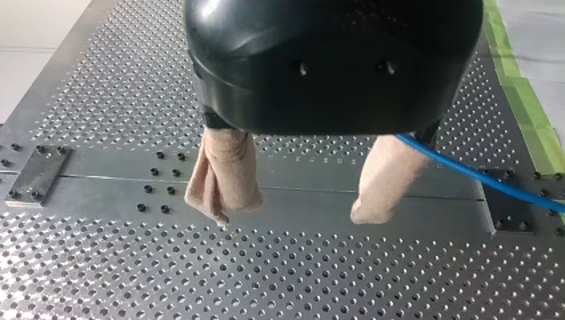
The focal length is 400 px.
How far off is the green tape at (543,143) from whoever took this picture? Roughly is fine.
approx. 60 cm
